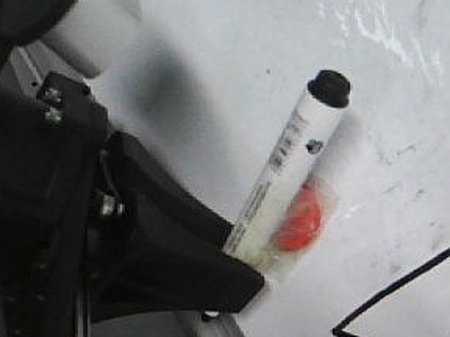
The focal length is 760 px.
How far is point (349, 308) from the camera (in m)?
0.290
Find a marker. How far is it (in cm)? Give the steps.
Position in the image: (319, 109)
Opposite edges: (270, 156), (307, 176)
Apparent size = sqrt((307 - 270)**2 + (176 - 156)**2) = 42 px
Physical size ~ 1.6 cm
Depth = focal length * physical size / apparent size = 760 * 1.6 / 42 = 29.0 cm
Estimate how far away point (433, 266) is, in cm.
27.1
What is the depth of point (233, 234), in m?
0.299
